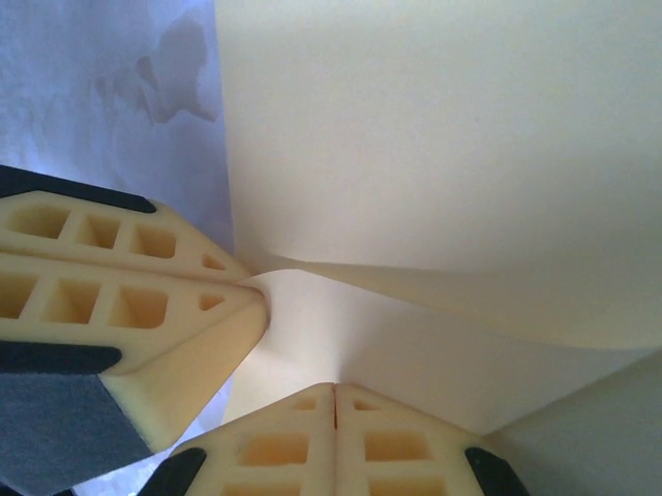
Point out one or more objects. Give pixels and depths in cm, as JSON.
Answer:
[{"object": "sheet", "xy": [434, 134], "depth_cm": 6.8}]

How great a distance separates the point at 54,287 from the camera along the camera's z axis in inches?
3.03

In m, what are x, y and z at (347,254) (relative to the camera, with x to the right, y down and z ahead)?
(0.003, 0.000, 0.086)

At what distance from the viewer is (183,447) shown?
64mm

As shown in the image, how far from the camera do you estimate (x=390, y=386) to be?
0.084 metres

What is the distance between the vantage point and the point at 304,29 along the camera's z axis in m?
0.083

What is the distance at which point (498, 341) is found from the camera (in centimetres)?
6.7

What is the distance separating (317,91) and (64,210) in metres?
0.064

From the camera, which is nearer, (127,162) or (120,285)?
(120,285)

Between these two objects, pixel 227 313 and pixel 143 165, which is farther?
pixel 143 165

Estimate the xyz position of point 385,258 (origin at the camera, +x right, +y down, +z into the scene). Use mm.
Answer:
(11, 1, 79)

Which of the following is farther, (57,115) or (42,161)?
(42,161)

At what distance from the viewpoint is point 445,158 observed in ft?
0.223

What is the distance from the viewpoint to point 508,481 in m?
0.056

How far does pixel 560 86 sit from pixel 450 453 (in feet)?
0.183

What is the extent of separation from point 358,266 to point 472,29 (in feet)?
0.151

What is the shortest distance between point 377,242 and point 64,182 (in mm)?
78

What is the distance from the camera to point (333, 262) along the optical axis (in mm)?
89
